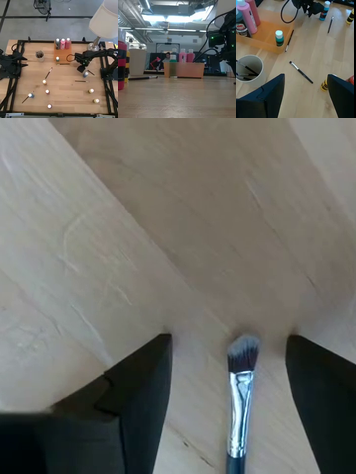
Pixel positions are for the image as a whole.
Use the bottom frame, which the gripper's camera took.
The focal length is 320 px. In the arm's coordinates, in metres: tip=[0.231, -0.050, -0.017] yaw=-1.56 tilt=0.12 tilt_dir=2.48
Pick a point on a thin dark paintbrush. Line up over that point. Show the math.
Thin dark paintbrush: pixel (238, 405)
Spot straight below the gripper: (233, 348)
Offset right in the image ≈ 0.004 m
Offset up in the image ≈ -0.024 m
Image right, in the arm's axes = (cos(yaw), sin(yaw)) = (cos(-1.56), sin(-1.56)) = (0.011, -1.000)
Image up, in the arm's axes = (-sin(yaw), cos(yaw)) = (1.000, 0.011)
Move = offset right × image right + offset up × image up = 0.004 × (0.011, -1.000) + (-0.024) × (1.000, 0.011) = (-0.024, -0.004) m
New position = tip + move = (0.231, -0.050) + (-0.024, -0.004) = (0.207, -0.054) m
Distance to move = √((-0.024)² + (-0.004)²) = 0.024 m
Lined up before moving (within 0.02 m)? 0.024 ≥ 0.02, so no
